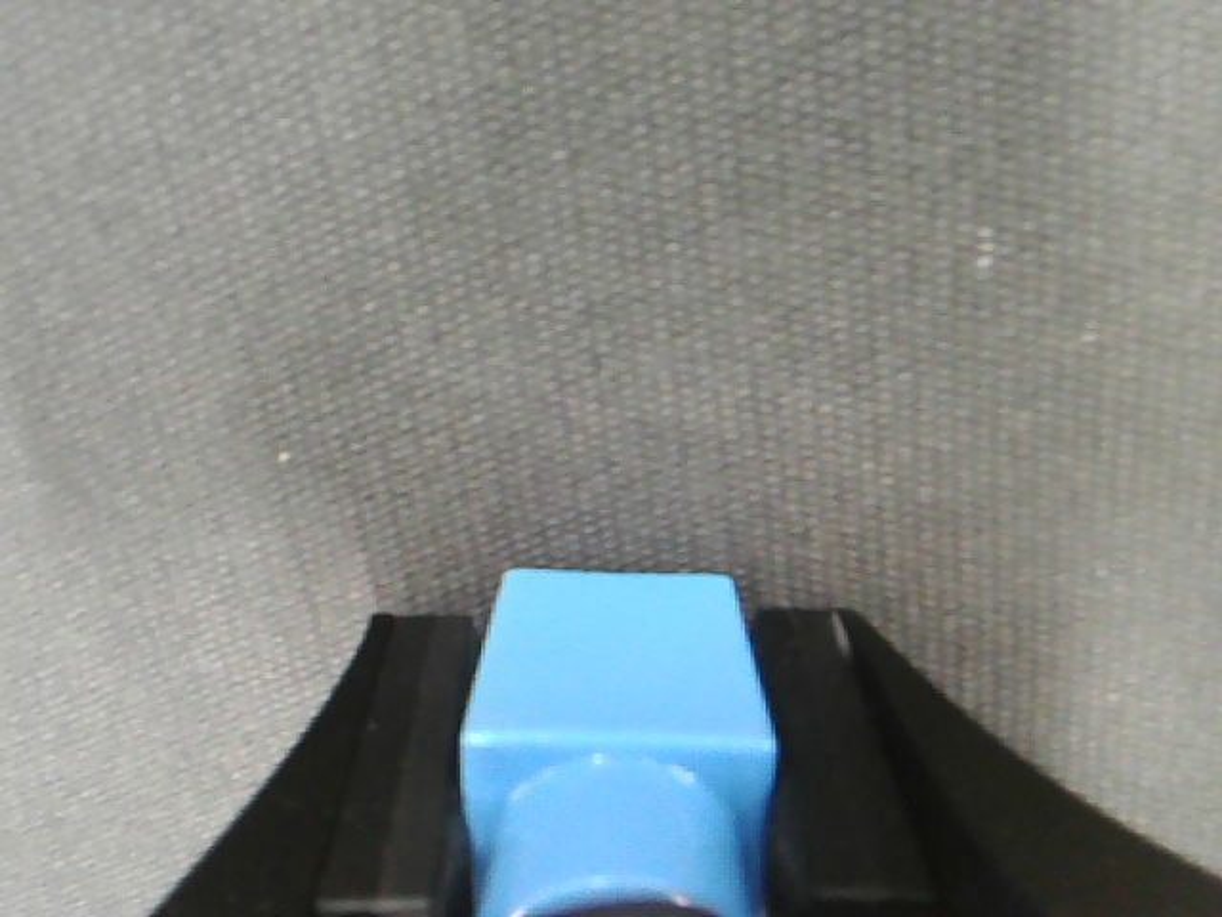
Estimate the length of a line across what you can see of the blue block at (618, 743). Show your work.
Physical size: about 2.8 cm
Endpoints: (461, 743), (774, 743)
Size in pixels = 774 - 461 = 313 px
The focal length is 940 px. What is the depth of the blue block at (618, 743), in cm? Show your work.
Distance from the camera = focal length * physical size / size in pixels = 940 * 2.8 / 313 = 8.4 cm
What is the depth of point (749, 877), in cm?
8.3
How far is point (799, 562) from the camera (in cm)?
12.4
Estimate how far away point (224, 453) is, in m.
0.128
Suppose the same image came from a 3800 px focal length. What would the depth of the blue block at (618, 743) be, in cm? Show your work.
Distance from the camera = focal length * physical size / size in pixels = 3800 * 2.8 / 313 = 34.0 cm
